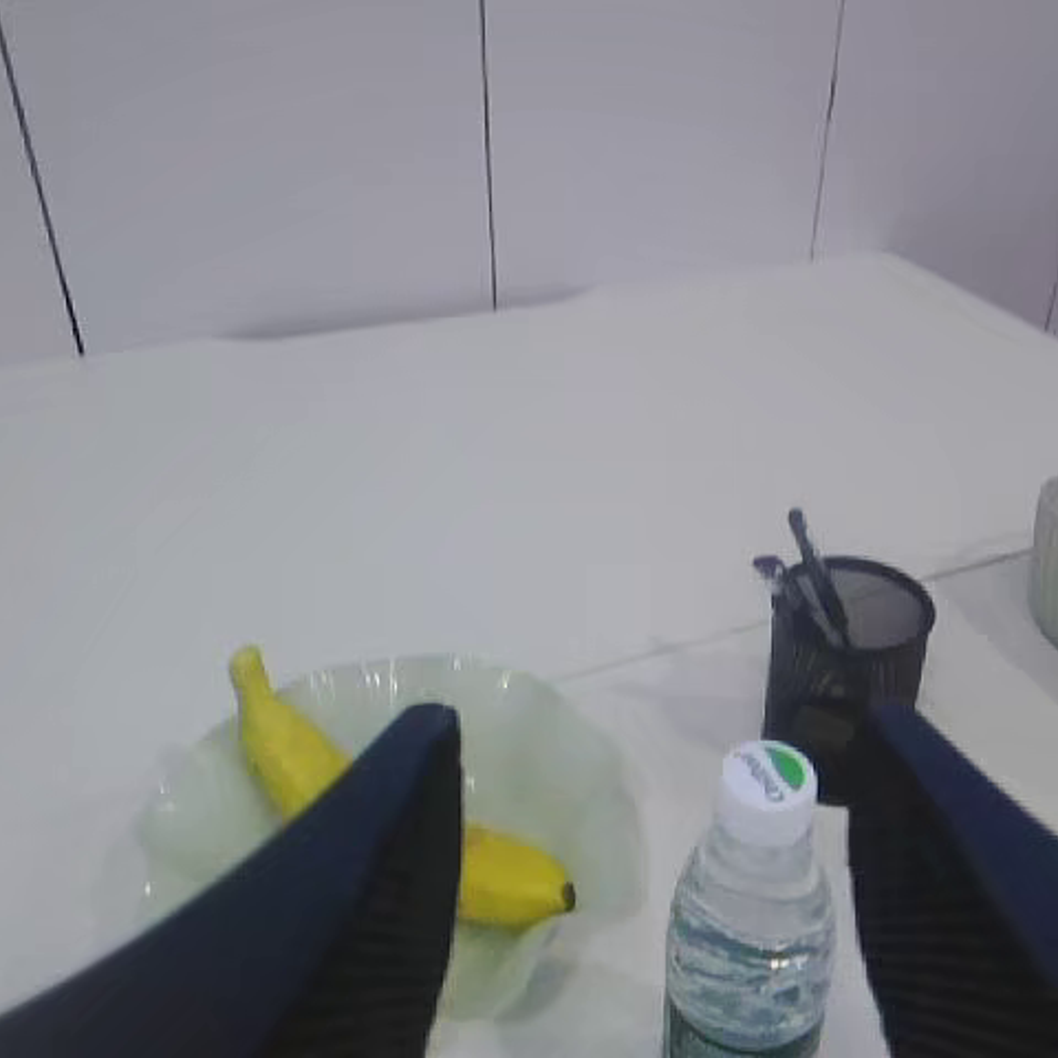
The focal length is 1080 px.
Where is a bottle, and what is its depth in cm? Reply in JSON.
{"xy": [750, 929], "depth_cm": 35.6}
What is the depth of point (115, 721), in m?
0.618
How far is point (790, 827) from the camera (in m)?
0.340
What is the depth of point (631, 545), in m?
0.783
